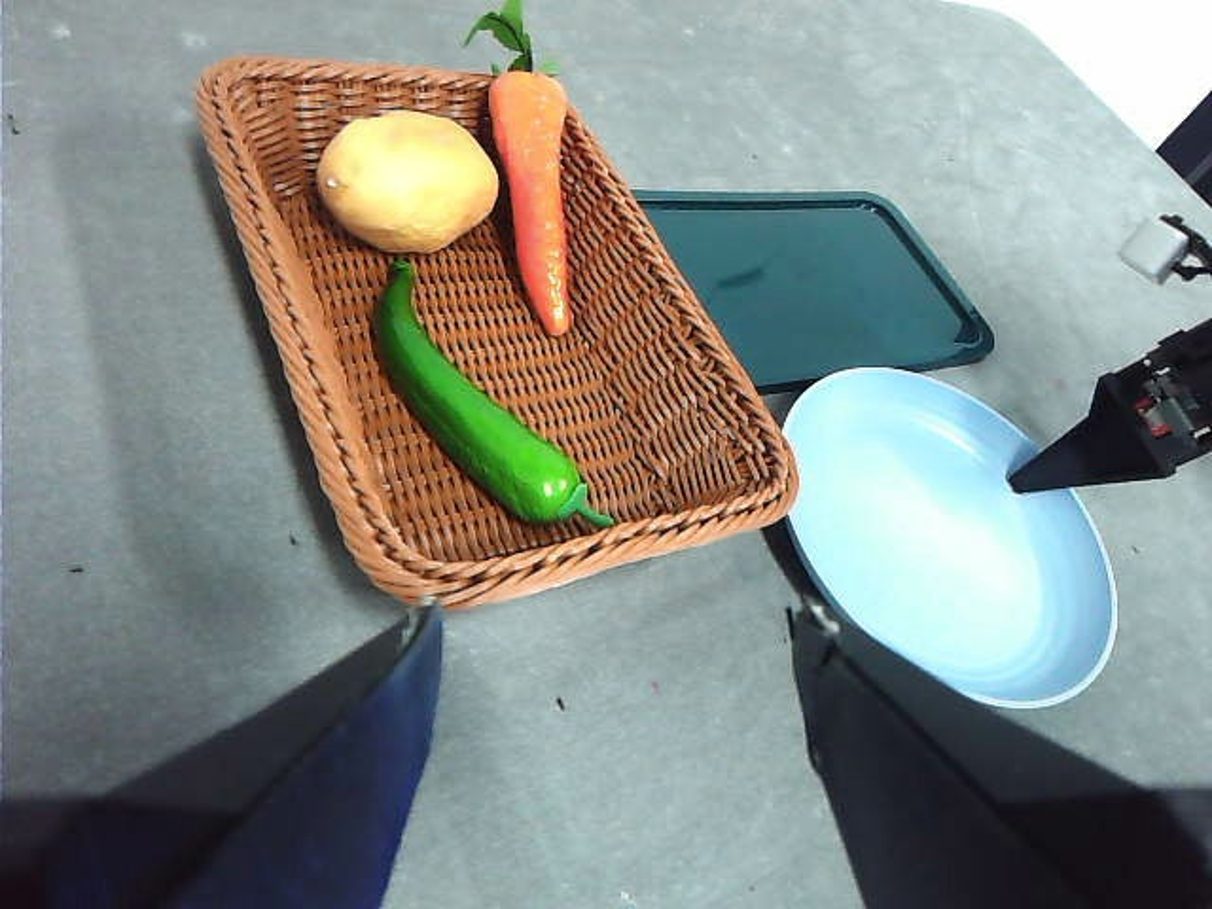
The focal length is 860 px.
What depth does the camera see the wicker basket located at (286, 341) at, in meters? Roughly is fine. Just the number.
0.31
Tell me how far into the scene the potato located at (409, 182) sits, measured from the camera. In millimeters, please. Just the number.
385
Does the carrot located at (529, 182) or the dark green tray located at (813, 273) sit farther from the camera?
dark green tray
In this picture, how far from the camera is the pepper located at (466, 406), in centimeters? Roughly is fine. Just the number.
35
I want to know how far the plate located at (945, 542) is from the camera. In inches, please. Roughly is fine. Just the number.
18
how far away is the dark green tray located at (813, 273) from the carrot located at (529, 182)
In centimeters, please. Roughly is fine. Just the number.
22
